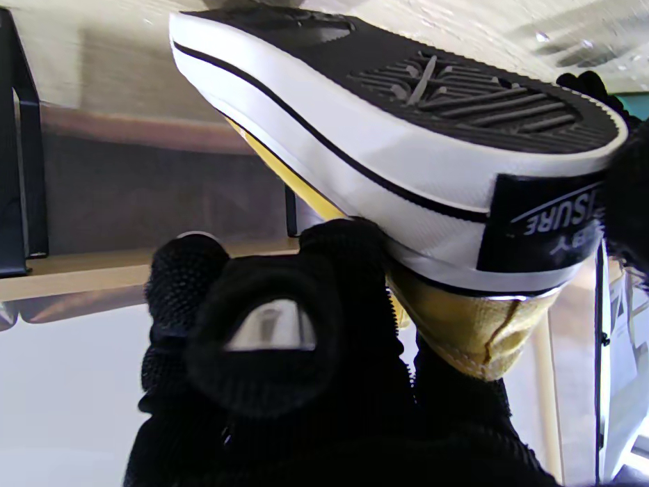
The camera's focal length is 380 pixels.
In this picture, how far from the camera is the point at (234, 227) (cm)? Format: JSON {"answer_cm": 53.8}
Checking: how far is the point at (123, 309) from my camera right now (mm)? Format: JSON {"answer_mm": 449}
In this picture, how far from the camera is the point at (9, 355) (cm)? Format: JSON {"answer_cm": 38.7}
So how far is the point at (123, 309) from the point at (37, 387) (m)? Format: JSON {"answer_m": 0.105}
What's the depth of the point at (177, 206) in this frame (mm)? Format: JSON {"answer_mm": 496}
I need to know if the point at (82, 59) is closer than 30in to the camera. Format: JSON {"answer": true}
